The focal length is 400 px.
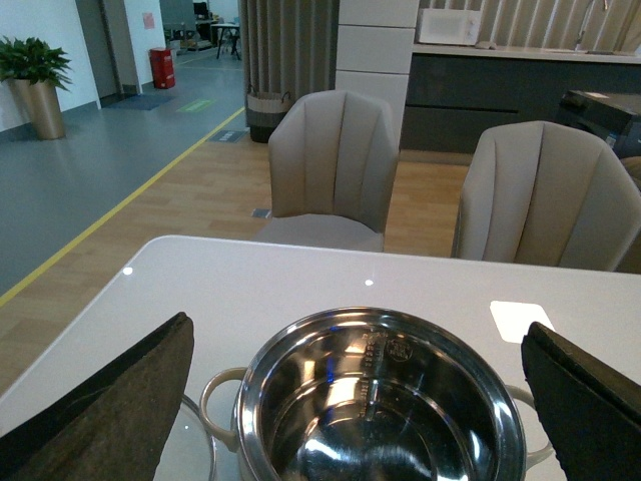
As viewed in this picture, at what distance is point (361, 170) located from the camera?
146.8 cm

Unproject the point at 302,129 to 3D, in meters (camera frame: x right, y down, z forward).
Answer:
(-0.060, -0.425, 1.462)

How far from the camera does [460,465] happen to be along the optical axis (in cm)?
37.7

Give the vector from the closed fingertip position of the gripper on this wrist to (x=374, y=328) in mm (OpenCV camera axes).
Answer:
(49, 65, 322)

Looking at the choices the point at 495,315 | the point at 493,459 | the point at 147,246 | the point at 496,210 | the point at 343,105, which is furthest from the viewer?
the point at 343,105

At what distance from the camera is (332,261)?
31.12 inches

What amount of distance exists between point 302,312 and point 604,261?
3.087 feet

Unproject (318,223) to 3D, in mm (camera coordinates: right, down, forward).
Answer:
(-1, -86, 1541)

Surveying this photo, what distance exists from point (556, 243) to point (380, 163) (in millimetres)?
603

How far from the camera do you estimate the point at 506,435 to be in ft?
1.061

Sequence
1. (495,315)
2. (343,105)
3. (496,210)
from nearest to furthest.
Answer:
(495,315), (496,210), (343,105)

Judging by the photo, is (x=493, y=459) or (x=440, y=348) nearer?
(x=493, y=459)

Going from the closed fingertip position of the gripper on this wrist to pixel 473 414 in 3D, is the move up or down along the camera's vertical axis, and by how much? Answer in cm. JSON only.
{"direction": "down", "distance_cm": 13.5}

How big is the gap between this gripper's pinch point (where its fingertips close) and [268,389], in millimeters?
293

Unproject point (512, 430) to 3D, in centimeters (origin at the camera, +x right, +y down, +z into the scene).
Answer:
(15.8, 15.1, 32.5)

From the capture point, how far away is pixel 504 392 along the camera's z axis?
355 mm

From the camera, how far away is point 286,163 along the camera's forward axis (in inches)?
58.59

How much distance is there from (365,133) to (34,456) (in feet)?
4.713

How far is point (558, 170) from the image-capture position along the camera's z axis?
1.102 meters

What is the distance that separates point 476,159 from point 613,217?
1.272ft

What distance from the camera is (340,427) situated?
426 millimetres

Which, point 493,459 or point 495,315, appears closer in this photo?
point 493,459

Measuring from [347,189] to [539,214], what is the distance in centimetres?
66.3

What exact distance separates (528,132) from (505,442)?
100.5 cm

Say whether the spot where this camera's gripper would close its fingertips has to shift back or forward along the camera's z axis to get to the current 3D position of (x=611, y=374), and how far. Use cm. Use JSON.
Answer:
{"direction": "back", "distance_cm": 2.2}

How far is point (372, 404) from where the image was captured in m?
0.435

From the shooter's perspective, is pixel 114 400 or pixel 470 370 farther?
pixel 470 370
